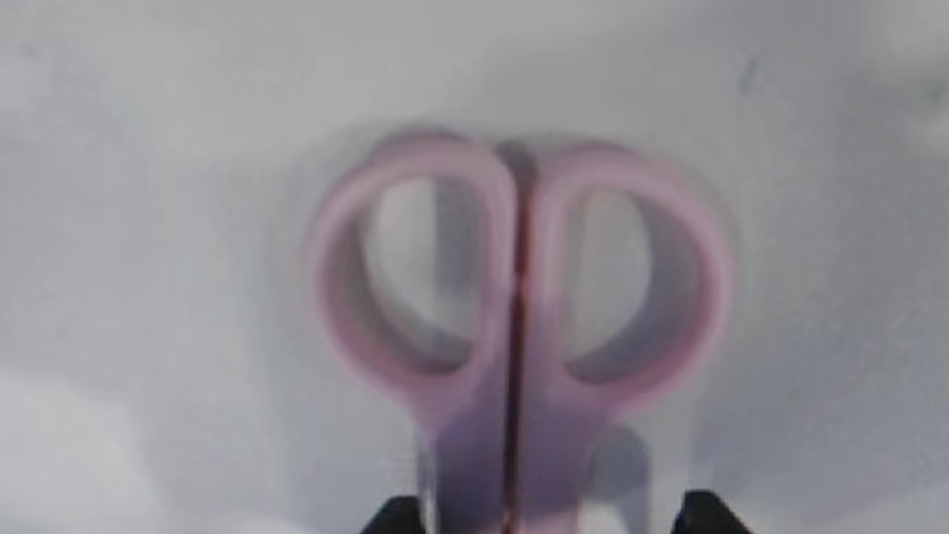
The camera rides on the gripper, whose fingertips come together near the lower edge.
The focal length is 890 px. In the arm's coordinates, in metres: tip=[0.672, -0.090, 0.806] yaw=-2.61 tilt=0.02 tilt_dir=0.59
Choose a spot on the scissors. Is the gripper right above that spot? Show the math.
Scissors: pixel (513, 352)
Going straight down, the gripper lands at: (543, 513)
Error right in the image ≈ -0.004 m
Error up in the image ≈ 0.022 m
Image right, in the arm's axes = (cos(yaw), sin(yaw)) = (cos(-2.61), sin(-2.61)) = (-0.862, -0.507)
Image up, in the arm's axes = (-sin(yaw), cos(yaw)) = (0.507, -0.862)
Move = error right · image right + error up · image up = -0.004 · (-0.862, -0.507) + 0.022 · (0.507, -0.862) = (0.015, -0.017) m
Goal = tip + move = (0.672, -0.090) + (0.015, -0.017) = (0.687, -0.107) m
Distance to move = √(0.015² + (-0.017)²) = 0.023 m
Lined up (within 0.02 m)? 0.023 ≥ 0.02, so no
